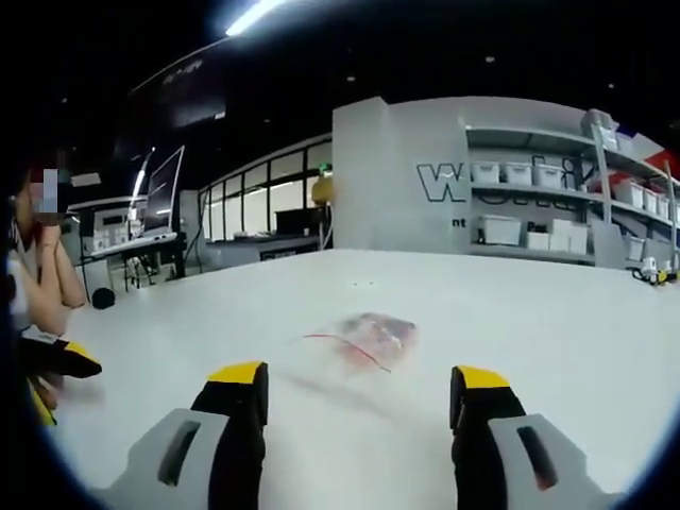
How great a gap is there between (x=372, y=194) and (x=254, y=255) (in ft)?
5.087

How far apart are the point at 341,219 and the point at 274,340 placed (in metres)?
2.718

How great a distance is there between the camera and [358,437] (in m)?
0.109

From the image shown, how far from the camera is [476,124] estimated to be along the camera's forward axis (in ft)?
6.594

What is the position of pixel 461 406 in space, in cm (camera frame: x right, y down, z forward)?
(4.5, 5.9, 7.1)

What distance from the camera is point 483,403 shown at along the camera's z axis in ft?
0.212

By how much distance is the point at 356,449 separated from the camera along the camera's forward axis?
98mm

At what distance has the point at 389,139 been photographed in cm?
247.2

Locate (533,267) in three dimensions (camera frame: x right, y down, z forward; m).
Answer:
(0.616, 0.011, 0.579)

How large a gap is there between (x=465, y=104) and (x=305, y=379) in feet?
10.288

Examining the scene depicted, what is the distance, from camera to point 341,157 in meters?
2.739

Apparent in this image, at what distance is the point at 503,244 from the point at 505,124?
1.533 meters

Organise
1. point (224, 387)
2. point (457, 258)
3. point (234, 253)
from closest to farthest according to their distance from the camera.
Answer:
point (224, 387) → point (457, 258) → point (234, 253)

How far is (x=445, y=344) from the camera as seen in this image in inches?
8.47

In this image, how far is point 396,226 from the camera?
4.119ft

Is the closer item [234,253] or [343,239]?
[234,253]

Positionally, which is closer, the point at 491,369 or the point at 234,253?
the point at 491,369

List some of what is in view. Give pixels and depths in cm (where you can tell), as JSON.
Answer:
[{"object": "small clear resealable bag", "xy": [367, 335]}, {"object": "person", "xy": [38, 266]}, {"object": "white table", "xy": [531, 319], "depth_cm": 23.7}]
